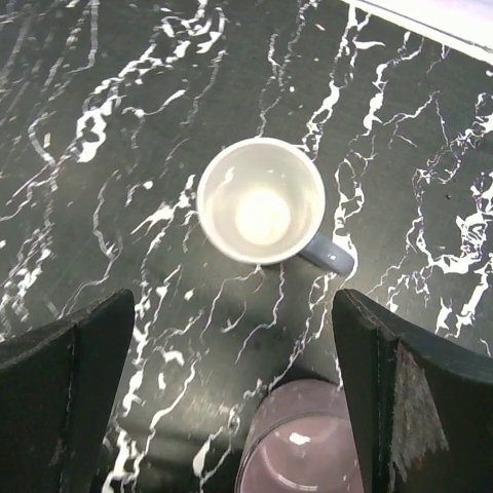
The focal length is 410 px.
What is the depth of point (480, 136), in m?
0.300
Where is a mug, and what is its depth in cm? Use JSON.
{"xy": [247, 226], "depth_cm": 29.9}
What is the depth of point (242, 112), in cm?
31.1
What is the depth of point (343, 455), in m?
0.286
